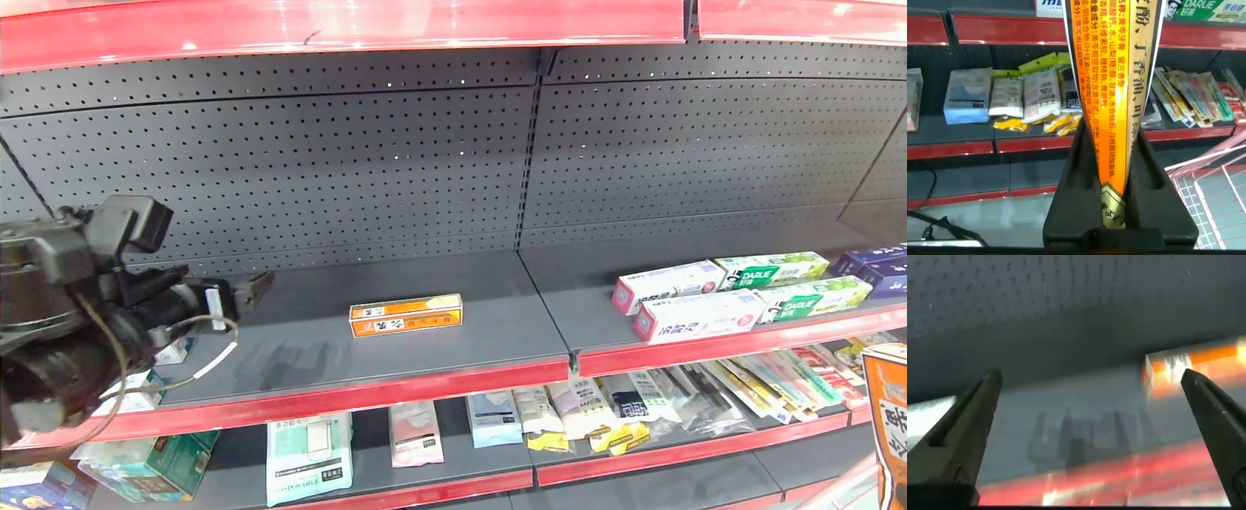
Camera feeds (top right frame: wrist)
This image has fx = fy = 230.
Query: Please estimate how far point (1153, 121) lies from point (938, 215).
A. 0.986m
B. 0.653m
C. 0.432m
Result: A
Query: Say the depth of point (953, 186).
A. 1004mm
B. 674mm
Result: A
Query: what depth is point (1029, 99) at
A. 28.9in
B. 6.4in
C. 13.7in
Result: A
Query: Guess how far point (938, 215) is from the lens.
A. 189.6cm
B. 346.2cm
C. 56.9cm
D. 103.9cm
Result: D
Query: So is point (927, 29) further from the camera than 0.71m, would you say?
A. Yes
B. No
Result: B
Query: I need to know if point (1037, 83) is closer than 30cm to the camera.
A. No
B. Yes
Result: A
